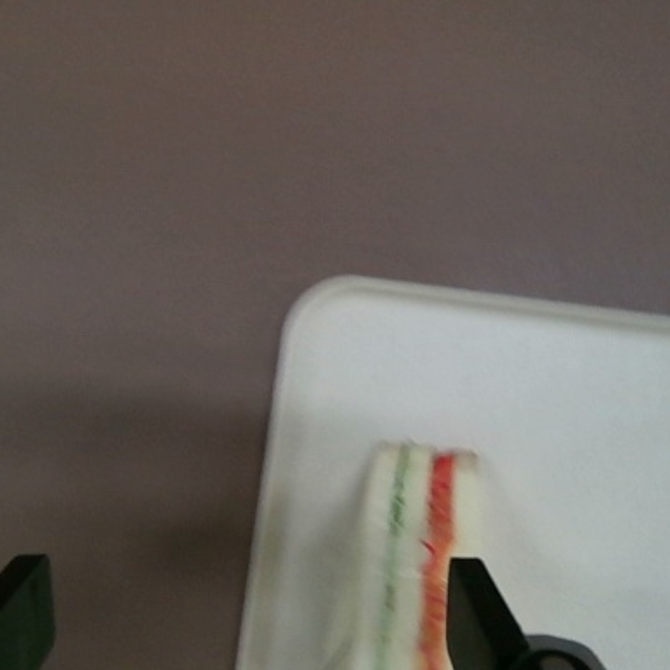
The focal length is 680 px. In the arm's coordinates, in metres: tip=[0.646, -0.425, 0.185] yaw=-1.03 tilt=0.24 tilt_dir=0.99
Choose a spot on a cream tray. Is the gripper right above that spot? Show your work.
Cream tray: at (648, 448)
Spot straight below the gripper: (317, 473)
Gap right in the picture ~ 0.161 m
Gap up in the picture ~ 0.012 m
Picture right, in the arm's axes = (cos(yaw), sin(yaw)) = (cos(-1.03), sin(-1.03)) = (0.515, -0.857)
Picture up, in the arm's axes = (-sin(yaw), cos(yaw)) = (0.857, 0.515)
Move = gap right * picture right + gap up * picture up = 0.161 * (0.515, -0.857) + 0.012 * (0.857, 0.515) = (0.093, -0.132) m
Goal = tip + move = (0.646, -0.425) + (0.093, -0.132) = (0.739, -0.557) m
Distance to move = sqrt(0.093**2 + (-0.132)**2) = 0.161 m
Lined up (within 0.02 m)? 0.161 >= 0.02, so no
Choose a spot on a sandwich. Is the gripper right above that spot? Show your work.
Sandwich: at (413, 592)
Spot straight below the gripper: (317, 473)
Gap right in the picture ~ 0.044 m
Gap up in the picture ~ -0.041 m
Picture right, in the arm's axes = (cos(yaw), sin(yaw)) = (cos(-1.03), sin(-1.03)) = (0.515, -0.857)
Picture up, in the arm's axes = (-sin(yaw), cos(yaw)) = (0.857, 0.515)
Move = gap right * picture right + gap up * picture up = 0.044 * (0.515, -0.857) + (-0.041) * (0.857, 0.515) = (-0.012, -0.059) m
Goal = tip + move = (0.646, -0.425) + (-0.012, -0.059) = (0.634, -0.484) m
Distance to move = sqrt((-0.012)**2 + (-0.059)**2) = 0.060 m
Lined up (within 0.02 m)? 0.060 >= 0.02, so no
